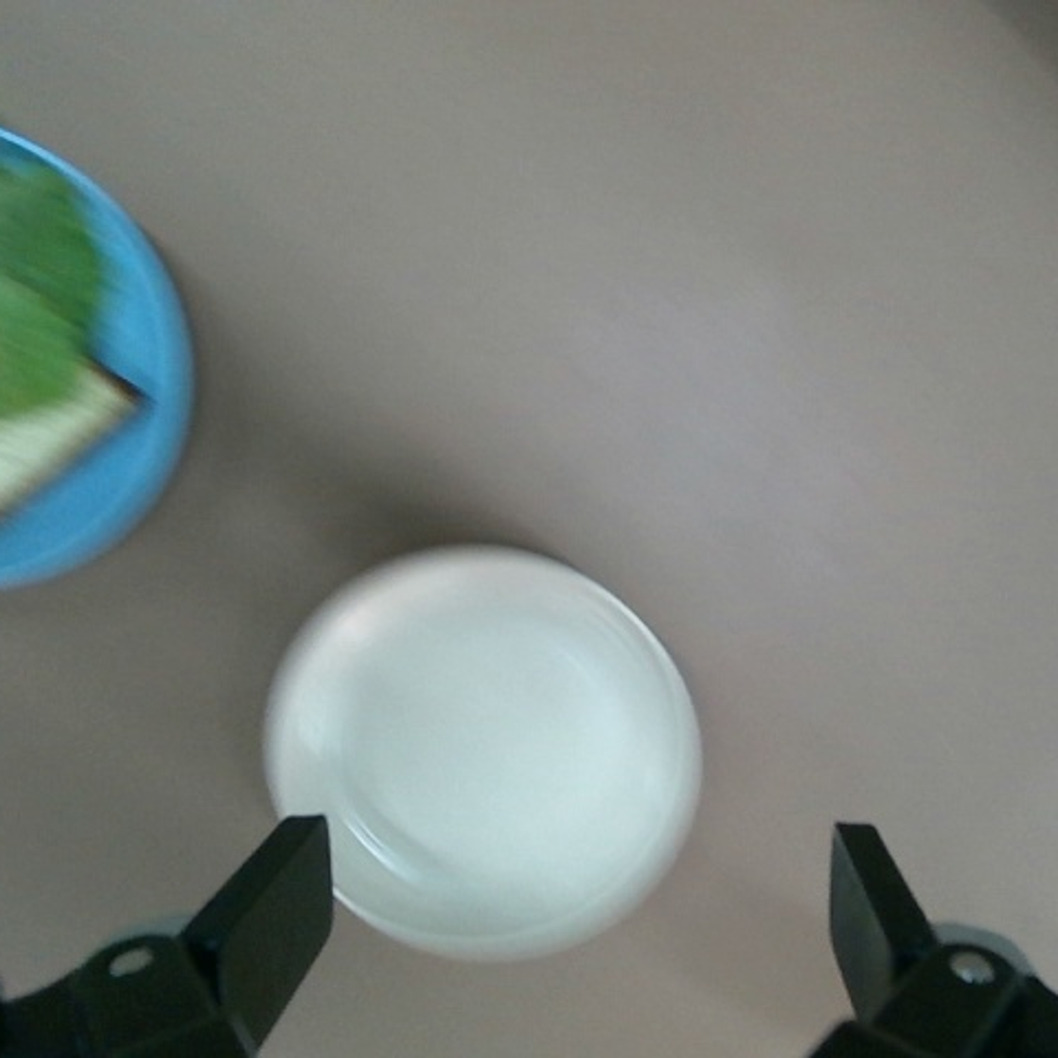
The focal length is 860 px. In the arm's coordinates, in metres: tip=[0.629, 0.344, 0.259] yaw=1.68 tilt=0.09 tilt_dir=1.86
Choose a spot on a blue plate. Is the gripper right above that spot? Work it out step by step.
Blue plate: at (82, 512)
Going straight down, the gripper lands at: (573, 605)
Gap right in the picture ≈ -0.226 m
Gap up in the picture ≈ 0.050 m
Picture right, in the arm's axes = (cos(yaw), sin(yaw)) = (cos(1.68), sin(1.68)) = (-0.109, 0.994)
Picture up, in the arm's axes = (-sin(yaw), cos(yaw)) = (-0.994, -0.109)
Move = gap right * picture right + gap up * picture up = -0.226 * (-0.109, 0.994) + 0.050 * (-0.994, -0.109) = (-0.025, -0.230) m
Goal = tip + move = (0.629, 0.344) + (-0.025, -0.230) = (0.604, 0.114) m
Length of the move = sqrt((-0.025)^2 + (-0.230)^2) = 0.231 m
Lined up (within 0.02 m)? 0.231 >= 0.02, so no
